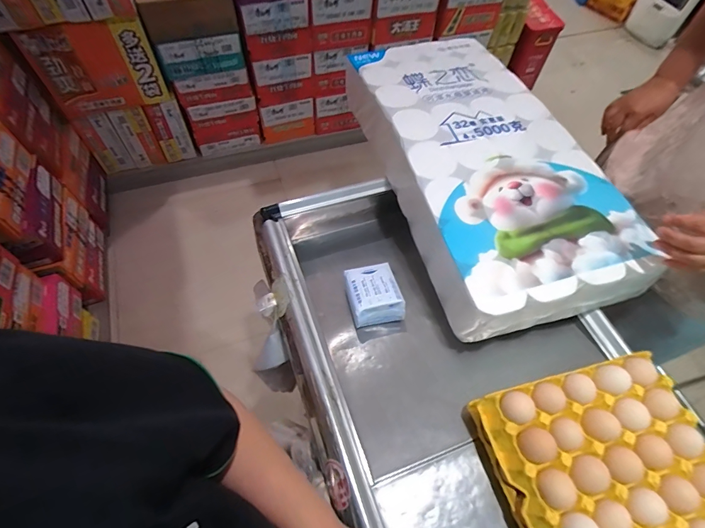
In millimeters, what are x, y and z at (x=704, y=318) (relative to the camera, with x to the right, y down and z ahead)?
(687, 106, 731)

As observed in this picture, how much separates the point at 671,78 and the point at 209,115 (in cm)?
159.1

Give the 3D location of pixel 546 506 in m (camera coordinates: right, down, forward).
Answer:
(0.237, 0.297, 0.457)

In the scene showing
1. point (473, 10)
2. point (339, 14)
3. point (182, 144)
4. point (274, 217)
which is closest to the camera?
point (274, 217)

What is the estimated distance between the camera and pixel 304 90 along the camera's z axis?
1.682 m

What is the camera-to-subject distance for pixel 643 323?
823 mm

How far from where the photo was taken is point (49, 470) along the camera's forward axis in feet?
0.498

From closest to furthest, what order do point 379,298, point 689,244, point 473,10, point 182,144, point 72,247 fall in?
point 689,244 → point 379,298 → point 72,247 → point 473,10 → point 182,144

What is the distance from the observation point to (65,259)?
122.0cm

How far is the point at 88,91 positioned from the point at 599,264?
174.2 cm

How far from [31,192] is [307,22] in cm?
110.7

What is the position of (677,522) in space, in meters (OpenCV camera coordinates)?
(0.395, 0.314, 0.455)

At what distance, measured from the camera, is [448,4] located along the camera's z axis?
4.933 ft

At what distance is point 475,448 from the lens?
563 mm

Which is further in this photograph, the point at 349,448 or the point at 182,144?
the point at 182,144

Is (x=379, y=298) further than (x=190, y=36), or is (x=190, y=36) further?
(x=190, y=36)

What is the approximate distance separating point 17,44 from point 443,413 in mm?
1767

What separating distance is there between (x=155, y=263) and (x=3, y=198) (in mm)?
757

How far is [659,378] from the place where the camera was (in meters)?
0.542

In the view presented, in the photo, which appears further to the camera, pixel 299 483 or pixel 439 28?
pixel 439 28

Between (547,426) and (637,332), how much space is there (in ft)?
1.674

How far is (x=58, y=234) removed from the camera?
3.938ft

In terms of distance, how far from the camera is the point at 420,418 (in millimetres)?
602
